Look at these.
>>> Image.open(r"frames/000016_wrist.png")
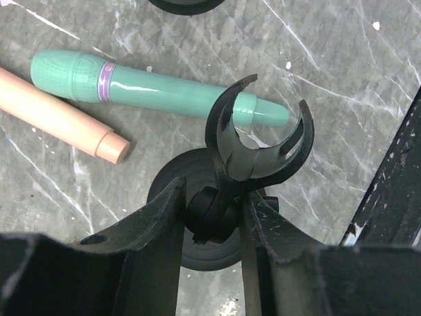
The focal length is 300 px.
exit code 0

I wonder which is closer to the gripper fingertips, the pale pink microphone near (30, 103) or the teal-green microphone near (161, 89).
the teal-green microphone
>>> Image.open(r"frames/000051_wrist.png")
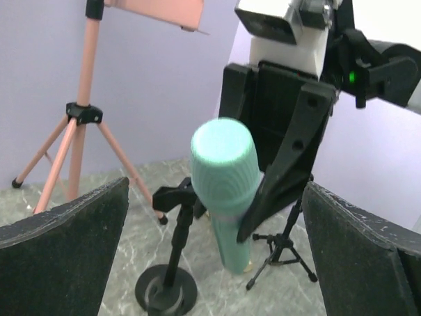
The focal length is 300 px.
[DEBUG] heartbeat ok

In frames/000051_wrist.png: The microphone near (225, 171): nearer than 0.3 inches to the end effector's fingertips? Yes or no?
no
